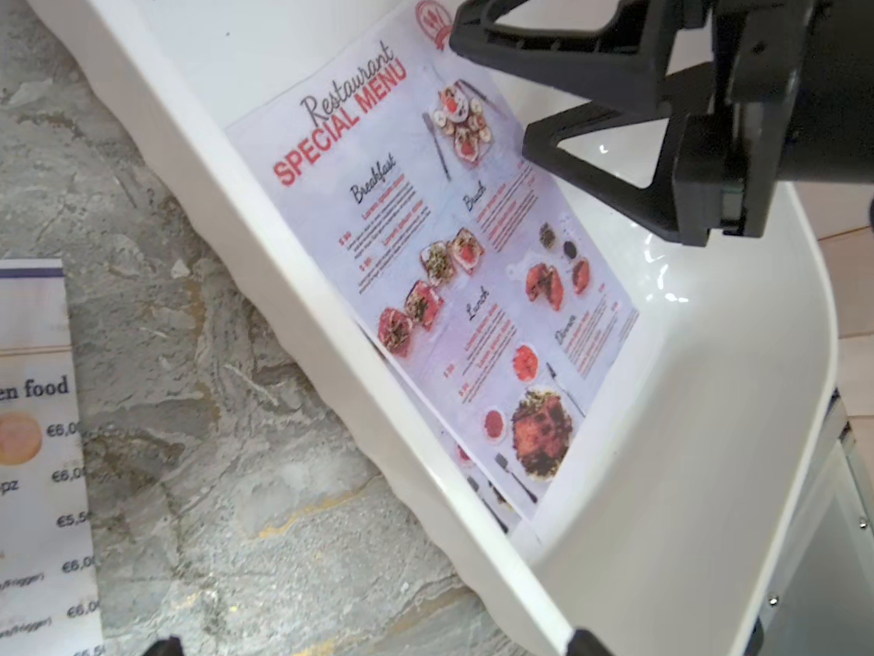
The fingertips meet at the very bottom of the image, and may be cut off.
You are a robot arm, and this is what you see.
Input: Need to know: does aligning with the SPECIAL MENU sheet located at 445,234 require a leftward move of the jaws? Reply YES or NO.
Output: NO
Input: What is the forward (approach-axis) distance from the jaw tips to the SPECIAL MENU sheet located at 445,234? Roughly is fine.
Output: 17 centimetres
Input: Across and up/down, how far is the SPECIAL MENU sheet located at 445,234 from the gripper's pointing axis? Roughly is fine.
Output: right: 3 centimetres / up: 3 centimetres
